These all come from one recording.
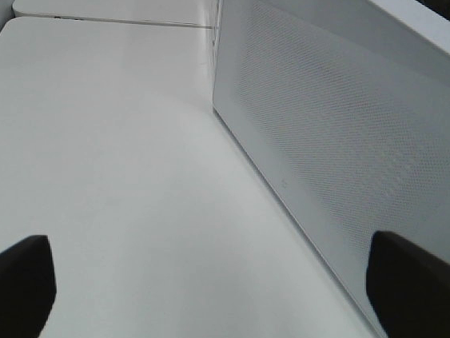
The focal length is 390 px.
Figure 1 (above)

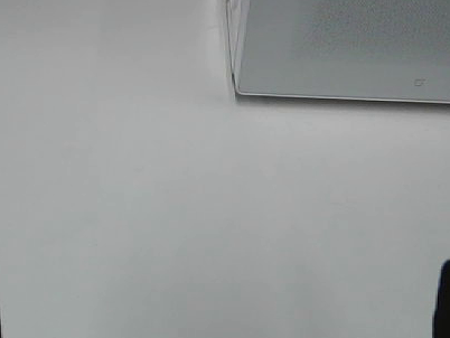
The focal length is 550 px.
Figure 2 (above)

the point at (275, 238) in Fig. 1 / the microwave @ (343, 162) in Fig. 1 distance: 11.9 cm.
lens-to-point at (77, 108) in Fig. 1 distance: 51.3 cm.
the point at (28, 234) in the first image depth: 38.6 cm.
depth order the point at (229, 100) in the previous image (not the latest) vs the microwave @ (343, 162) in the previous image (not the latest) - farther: The point at (229, 100) in the previous image (not the latest).
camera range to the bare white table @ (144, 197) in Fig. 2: 46.8 cm.
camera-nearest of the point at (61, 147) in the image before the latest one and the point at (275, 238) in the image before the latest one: The point at (275, 238) in the image before the latest one.
